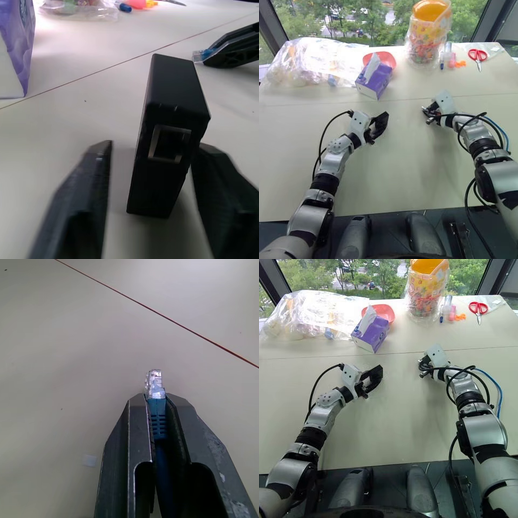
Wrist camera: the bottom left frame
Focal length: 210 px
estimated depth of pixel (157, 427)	8.1 centimetres.
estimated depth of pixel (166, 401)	8.7 centimetres.
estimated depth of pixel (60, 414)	10.4 centimetres.
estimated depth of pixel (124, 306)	15.3 centimetres.
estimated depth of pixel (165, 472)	7.1 centimetres.
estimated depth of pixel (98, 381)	11.5 centimetres.
